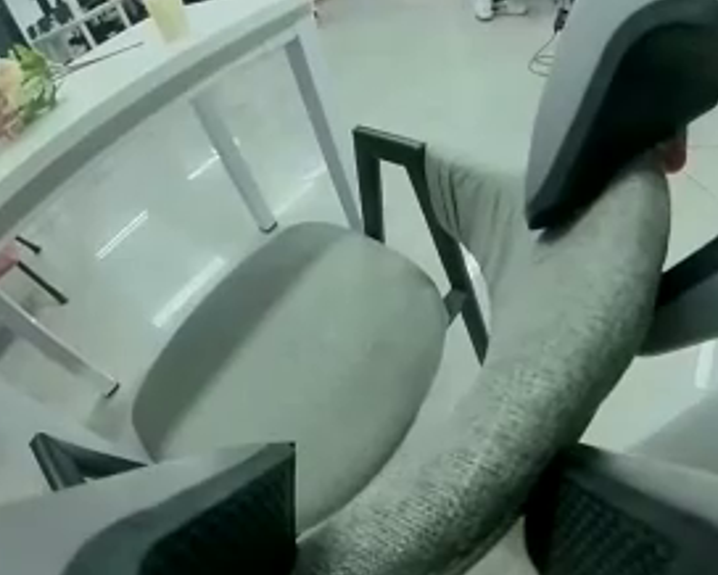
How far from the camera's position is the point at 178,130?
224.4cm

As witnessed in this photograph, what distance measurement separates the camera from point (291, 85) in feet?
7.315

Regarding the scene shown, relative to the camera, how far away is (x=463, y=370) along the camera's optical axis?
94.1 cm

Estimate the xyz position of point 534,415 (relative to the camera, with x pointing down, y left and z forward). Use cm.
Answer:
(2.8, -3.6, 7.8)

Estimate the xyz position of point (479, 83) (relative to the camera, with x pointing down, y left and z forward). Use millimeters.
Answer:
(-1014, -584, 1751)

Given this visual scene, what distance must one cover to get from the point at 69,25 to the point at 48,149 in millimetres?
5152

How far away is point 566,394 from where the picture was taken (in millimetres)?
79

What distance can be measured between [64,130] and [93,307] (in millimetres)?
1275

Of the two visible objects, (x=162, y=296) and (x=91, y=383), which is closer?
(x=91, y=383)

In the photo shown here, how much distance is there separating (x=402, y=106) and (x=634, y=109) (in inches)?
72.74

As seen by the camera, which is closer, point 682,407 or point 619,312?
point 619,312

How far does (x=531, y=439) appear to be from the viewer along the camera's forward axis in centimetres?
7.6

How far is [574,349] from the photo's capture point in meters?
0.083

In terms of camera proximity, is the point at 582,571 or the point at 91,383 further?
the point at 91,383

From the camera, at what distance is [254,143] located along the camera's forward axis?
6.159 feet

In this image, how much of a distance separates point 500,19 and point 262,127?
5.897 ft

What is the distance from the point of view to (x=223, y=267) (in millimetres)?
1369
